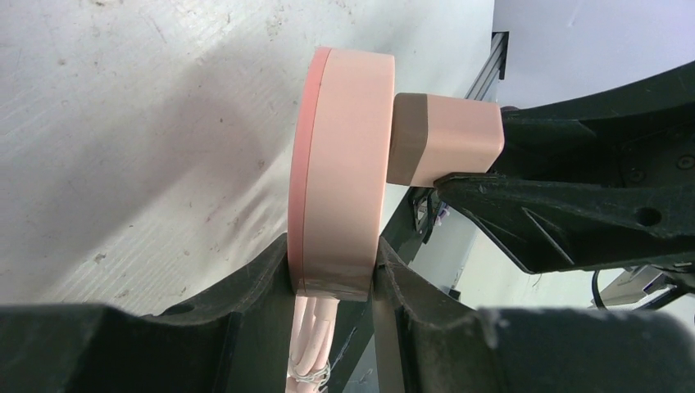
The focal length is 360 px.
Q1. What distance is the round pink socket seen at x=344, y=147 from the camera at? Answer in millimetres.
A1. About 102 mm from the camera.

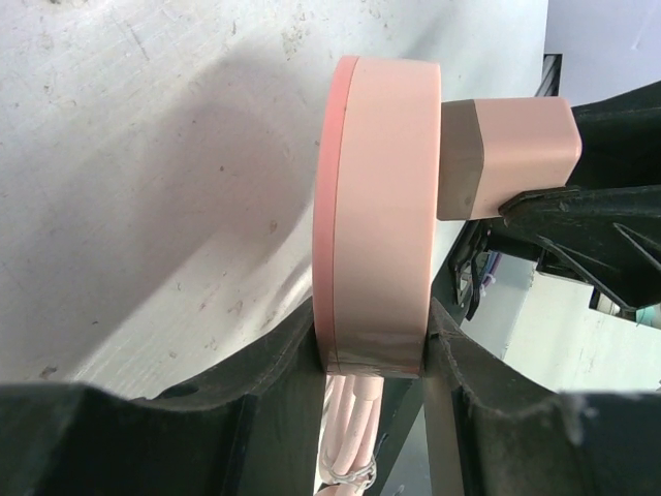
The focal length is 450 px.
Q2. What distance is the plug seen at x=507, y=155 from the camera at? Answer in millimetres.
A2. About 139 mm from the camera.

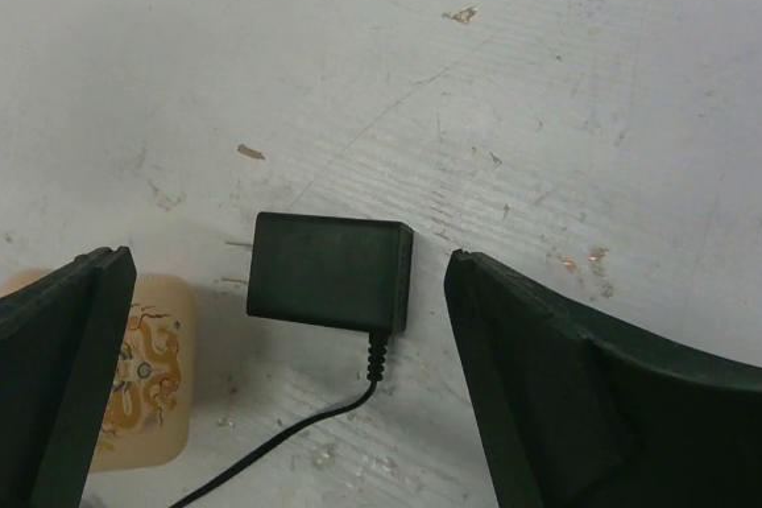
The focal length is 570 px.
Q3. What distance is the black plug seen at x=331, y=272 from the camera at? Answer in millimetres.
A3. About 179 mm from the camera.

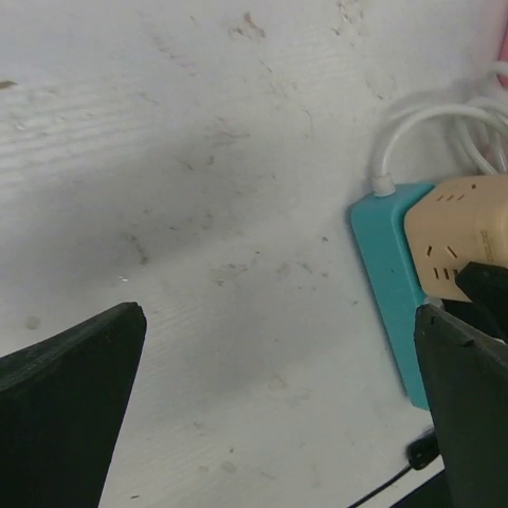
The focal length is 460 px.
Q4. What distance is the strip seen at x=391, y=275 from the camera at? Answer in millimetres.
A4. About 280 mm from the camera.

